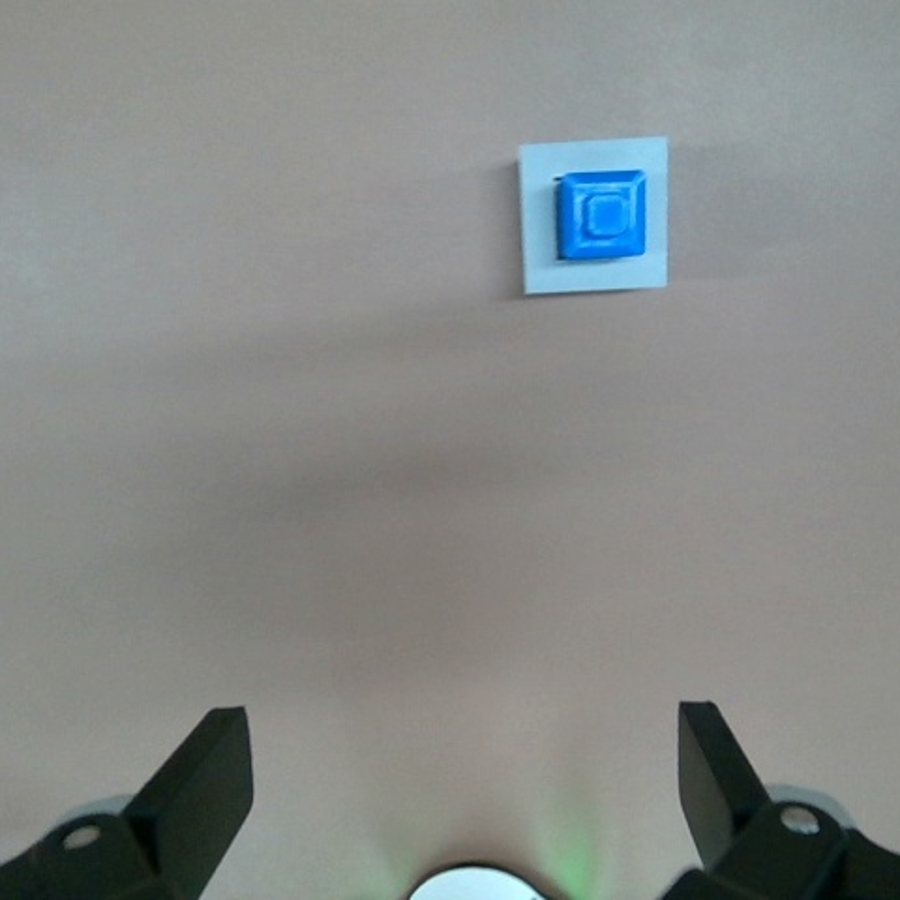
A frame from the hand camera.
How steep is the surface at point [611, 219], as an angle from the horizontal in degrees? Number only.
13
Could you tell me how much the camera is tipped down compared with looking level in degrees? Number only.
72
